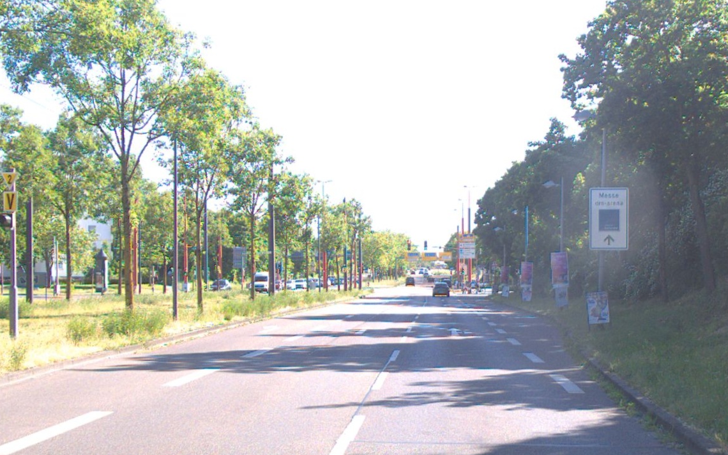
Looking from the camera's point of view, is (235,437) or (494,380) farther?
(494,380)

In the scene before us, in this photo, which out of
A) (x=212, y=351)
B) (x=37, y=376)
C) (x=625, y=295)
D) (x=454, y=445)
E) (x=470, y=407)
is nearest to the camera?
(x=454, y=445)

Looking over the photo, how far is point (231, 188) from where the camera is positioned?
1744 inches

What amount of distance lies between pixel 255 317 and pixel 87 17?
24318 millimetres

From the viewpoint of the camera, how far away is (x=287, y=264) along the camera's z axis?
5582 cm

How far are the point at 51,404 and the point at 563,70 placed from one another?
64.3 feet

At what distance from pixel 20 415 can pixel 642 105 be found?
23.7m

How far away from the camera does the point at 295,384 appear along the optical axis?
15230mm

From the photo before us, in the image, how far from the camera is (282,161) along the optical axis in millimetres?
44254

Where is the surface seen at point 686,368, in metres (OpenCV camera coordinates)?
(4.81, 2.00, 15.03)

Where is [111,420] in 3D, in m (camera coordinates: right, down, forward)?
(-2.72, 1.98, 11.29)

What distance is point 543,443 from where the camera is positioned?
984cm

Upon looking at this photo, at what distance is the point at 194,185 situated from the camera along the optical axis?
1367 inches

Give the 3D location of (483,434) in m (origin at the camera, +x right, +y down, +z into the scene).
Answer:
(1.22, 2.01, 10.43)

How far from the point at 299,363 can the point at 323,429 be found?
8519 millimetres

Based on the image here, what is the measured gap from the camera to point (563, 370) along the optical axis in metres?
18.2

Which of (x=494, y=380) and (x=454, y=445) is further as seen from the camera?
(x=494, y=380)

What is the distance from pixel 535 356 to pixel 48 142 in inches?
1276

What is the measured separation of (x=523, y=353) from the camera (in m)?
22.4

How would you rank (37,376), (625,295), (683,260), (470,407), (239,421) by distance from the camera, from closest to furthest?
(239,421) → (470,407) → (37,376) → (683,260) → (625,295)

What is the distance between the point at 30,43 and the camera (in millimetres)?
17408

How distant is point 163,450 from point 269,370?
8.28 meters

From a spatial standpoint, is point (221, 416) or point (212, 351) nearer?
point (221, 416)
